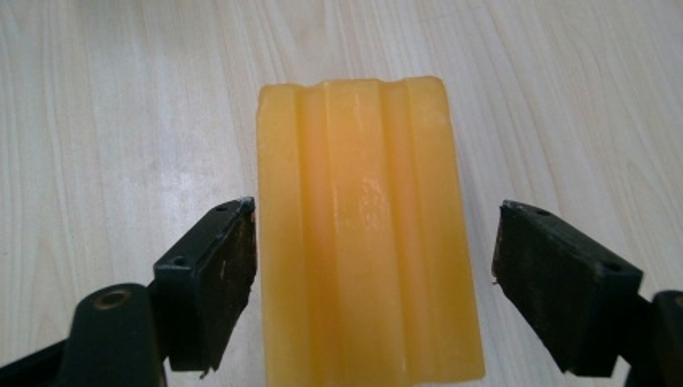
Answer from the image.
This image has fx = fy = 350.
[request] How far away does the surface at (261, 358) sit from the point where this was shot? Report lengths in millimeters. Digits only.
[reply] 191
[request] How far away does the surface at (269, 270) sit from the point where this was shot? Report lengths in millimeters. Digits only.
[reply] 119
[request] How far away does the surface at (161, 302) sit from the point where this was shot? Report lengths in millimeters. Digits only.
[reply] 65
